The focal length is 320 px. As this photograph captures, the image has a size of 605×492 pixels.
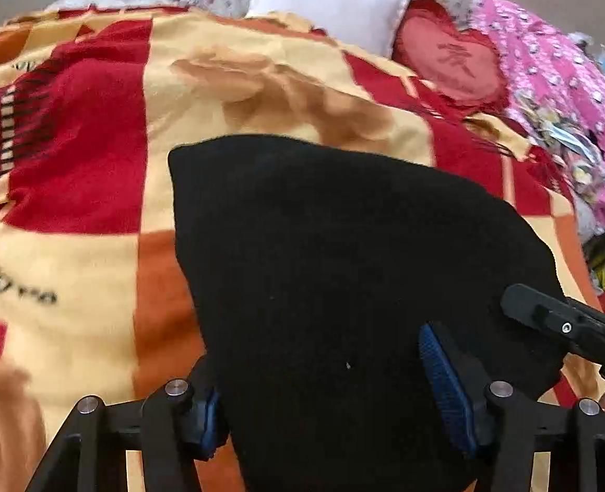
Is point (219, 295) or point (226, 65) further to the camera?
point (226, 65)

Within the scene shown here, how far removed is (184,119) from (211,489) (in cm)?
23.4

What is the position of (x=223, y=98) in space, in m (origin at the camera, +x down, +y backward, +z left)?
(-0.109, -0.216, 0.061)

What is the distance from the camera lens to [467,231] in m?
0.149

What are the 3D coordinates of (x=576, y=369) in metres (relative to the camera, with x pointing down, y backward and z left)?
(0.141, -0.241, -0.303)

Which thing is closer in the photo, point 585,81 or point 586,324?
point 586,324

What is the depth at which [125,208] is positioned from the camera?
19.5 cm

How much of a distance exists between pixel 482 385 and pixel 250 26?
42.3 cm

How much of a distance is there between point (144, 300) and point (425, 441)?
159mm

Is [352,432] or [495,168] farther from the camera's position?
[495,168]

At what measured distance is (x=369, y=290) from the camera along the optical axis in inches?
4.86

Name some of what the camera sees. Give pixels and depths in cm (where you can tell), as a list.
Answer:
- pink quilt (577, 100): 70.6 cm
- black pants (341, 282)
- red heart cushion (451, 58): 69.4 cm

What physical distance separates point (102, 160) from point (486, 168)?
0.372 meters

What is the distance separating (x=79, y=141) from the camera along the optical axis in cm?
18.9

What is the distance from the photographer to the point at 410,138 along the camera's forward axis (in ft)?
0.886

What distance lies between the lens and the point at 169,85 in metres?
0.202

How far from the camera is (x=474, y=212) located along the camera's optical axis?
0.152 meters

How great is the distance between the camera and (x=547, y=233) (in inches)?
14.12
